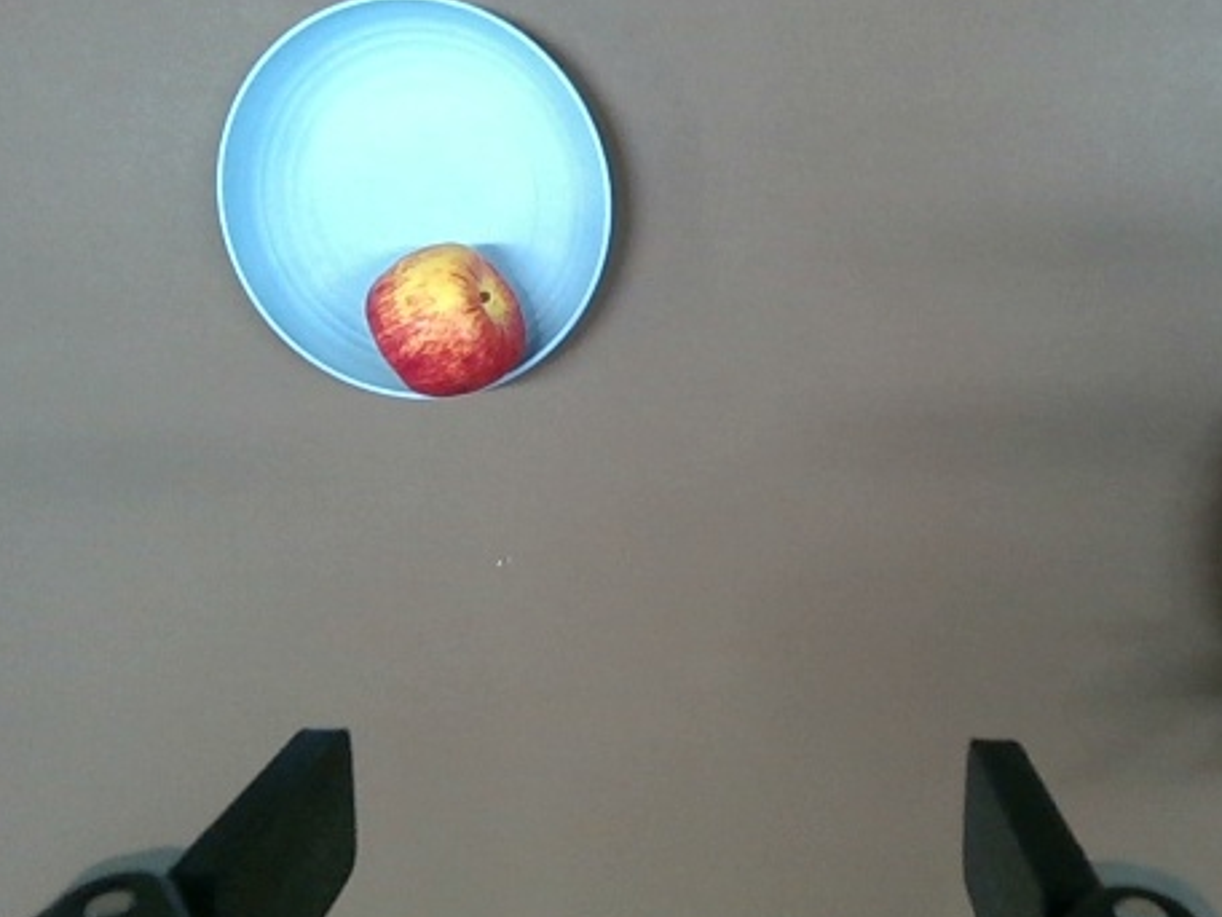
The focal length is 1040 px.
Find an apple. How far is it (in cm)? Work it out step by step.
Pixel: (446, 320)
Edge pixels: (413, 252), (480, 386)
Size in the image = sqrt((480 - 413)^2 + (386 - 252)^2) = 150 px
Actual size ≈ 7.0 cm
Depth = focal length * actual size / size in the image = 1040 * 7.0 / 150 = 48.5 cm
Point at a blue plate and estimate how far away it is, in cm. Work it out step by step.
Pixel: (400, 124)
Edge pixels: (223, 233), (603, 153)
Size in the image = sqrt((603 - 223)^2 + (233 - 153)^2) = 388 px
Actual size ≈ 19.7 cm
Depth = focal length * actual size / size in the image = 1040 * 19.7 / 388 = 52.8 cm
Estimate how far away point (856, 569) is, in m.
0.581
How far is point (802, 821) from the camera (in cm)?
61.9
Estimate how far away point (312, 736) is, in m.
0.143
